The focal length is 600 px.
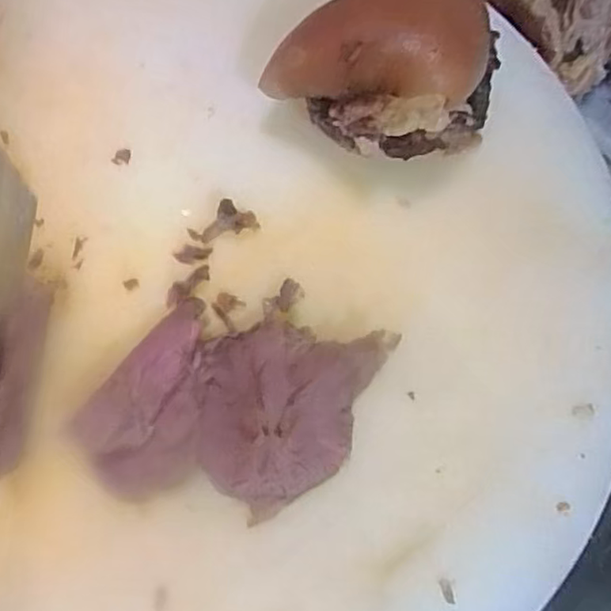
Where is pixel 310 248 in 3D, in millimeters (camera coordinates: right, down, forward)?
(1, -25, 268)

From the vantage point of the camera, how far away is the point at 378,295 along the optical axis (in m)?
0.265

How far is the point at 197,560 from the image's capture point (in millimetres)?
229

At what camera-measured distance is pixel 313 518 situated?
236 millimetres

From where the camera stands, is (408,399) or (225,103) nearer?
(408,399)

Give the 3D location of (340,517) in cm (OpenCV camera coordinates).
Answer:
(1.3, 8.4, 23.7)

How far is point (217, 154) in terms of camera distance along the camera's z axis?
0.272 m

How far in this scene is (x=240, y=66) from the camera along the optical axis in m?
0.282

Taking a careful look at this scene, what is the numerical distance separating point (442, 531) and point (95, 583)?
0.451 ft

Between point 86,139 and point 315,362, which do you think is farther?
point 86,139

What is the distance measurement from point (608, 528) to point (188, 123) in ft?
0.948

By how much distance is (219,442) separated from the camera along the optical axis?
22.6 centimetres

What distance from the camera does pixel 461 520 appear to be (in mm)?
241

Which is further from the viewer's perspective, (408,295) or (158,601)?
(408,295)

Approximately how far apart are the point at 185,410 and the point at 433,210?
13.8cm

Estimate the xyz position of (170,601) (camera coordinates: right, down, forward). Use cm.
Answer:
(-5.3, 11.6, 22.4)

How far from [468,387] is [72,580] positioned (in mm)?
177

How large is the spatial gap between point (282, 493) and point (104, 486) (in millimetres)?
71

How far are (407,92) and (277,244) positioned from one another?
0.260 feet

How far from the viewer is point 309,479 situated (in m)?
0.234

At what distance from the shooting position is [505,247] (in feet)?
0.892
